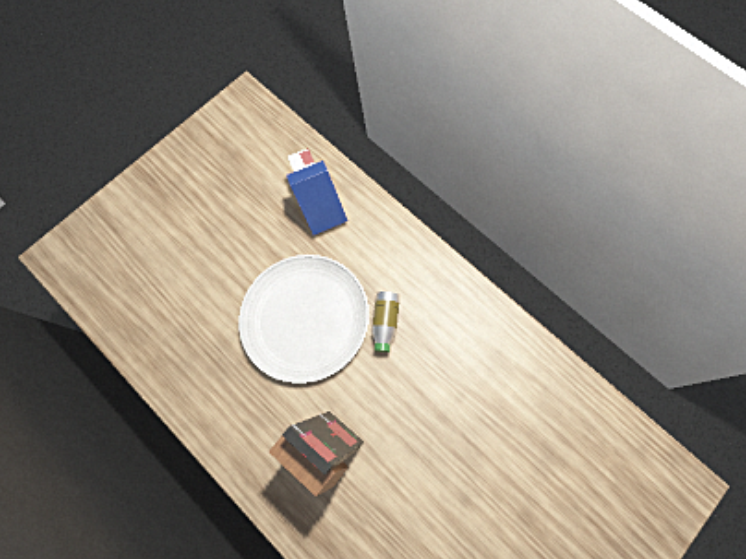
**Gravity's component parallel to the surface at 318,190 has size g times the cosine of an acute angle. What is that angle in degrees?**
31

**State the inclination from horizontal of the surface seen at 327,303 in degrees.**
0

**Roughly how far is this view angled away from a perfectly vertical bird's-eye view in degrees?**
16

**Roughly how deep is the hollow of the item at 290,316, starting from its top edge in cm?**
2.4

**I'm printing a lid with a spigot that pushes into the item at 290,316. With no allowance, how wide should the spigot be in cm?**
23.3

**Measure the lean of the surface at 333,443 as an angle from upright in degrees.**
11

